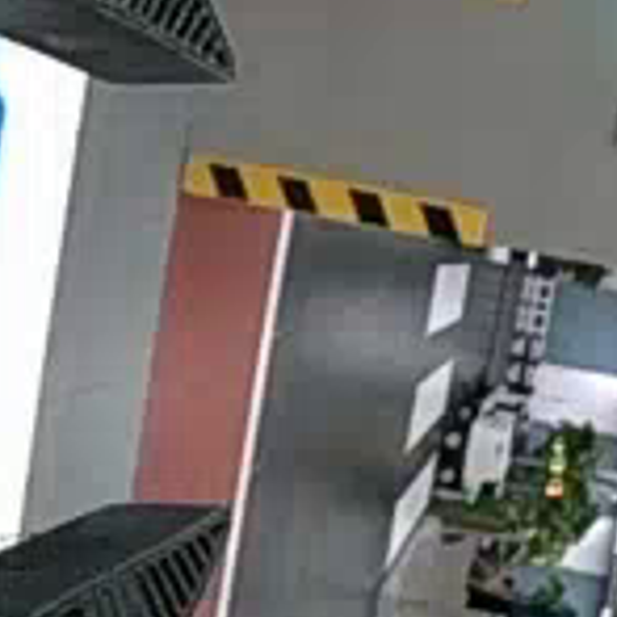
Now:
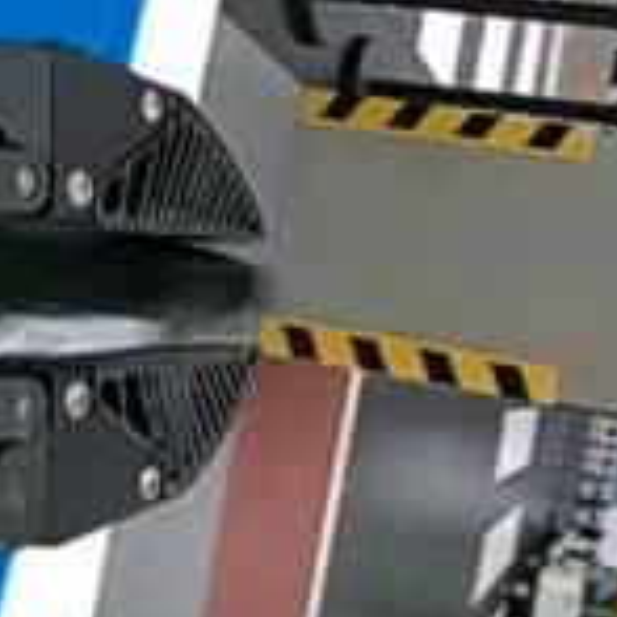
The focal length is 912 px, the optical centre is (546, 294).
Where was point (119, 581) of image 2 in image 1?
[55, 411]
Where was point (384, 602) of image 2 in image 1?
[317, 448]
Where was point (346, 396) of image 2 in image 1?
[277, 241]
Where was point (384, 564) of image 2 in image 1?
[317, 409]
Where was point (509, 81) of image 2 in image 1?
out of view
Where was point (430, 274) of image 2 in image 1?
[359, 115]
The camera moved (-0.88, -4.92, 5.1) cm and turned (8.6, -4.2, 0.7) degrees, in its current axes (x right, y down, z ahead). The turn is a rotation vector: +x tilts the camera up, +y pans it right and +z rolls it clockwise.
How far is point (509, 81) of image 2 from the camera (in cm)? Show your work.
Match in image 1: out of view, so can't triangulate
Estimated depth: about 469.1 cm
